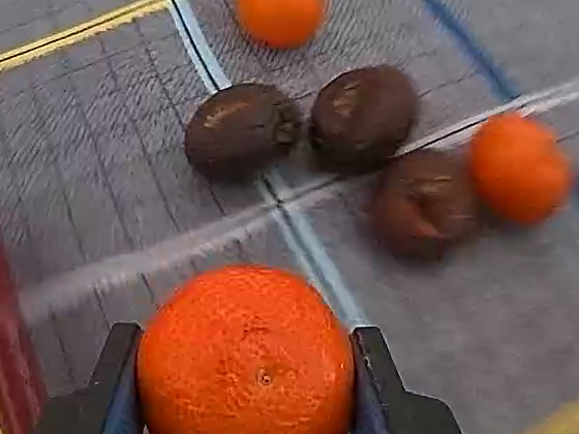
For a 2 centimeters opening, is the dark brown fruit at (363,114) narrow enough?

No.

